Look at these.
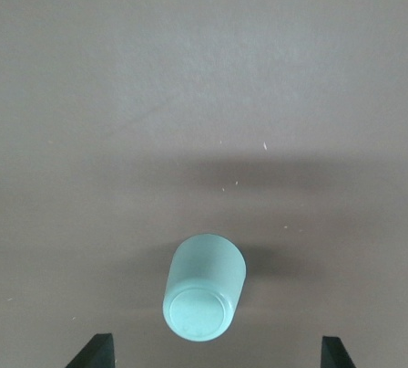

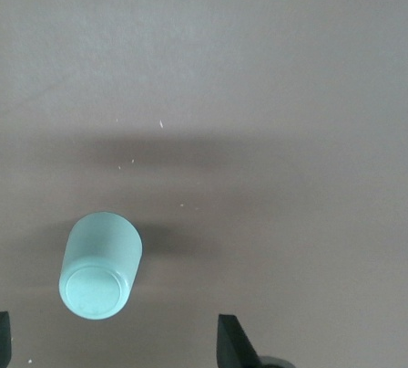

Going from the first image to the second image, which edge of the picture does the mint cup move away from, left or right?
Right.
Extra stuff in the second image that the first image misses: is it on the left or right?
Right.
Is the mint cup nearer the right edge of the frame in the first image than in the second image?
Yes.
